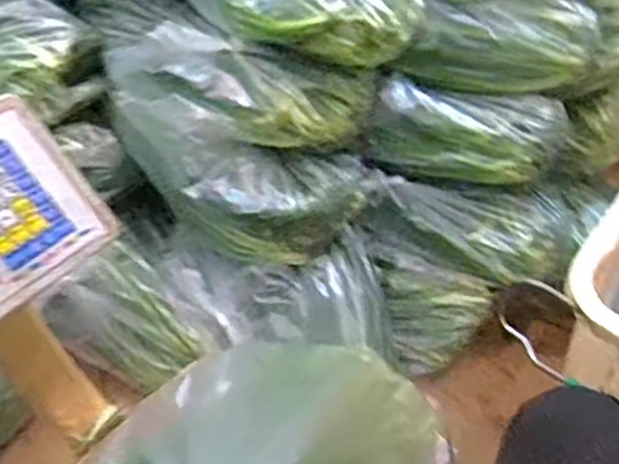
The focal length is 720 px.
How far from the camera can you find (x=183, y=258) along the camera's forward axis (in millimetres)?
1078

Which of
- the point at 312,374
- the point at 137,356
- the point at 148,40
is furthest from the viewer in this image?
the point at 137,356

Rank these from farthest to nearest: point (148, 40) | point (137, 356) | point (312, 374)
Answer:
point (137, 356) → point (148, 40) → point (312, 374)

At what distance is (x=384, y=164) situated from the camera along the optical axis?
1.03 m

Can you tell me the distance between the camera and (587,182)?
1.15m

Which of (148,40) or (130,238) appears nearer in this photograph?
(148,40)

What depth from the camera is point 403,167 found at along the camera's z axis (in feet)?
3.37

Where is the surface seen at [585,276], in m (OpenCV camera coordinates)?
(0.284, 0.045, 0.711)

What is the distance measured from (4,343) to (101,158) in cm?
36.3

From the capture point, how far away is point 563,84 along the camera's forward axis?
101.0 cm

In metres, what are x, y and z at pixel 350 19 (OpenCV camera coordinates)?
(0.053, -0.254, 0.899)

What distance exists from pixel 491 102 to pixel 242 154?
1.148ft

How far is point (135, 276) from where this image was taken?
3.375 ft

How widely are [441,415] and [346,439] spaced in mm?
503

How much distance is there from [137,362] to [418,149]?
0.48 m

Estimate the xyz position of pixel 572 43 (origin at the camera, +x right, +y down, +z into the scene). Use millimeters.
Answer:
(373, -267, 1002)

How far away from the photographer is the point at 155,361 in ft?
3.38

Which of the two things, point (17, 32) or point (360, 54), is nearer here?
point (360, 54)

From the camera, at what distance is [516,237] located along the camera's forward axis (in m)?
1.00

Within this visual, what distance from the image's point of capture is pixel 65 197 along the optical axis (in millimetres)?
692

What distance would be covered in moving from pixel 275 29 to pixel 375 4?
0.415 feet

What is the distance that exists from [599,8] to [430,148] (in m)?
0.35
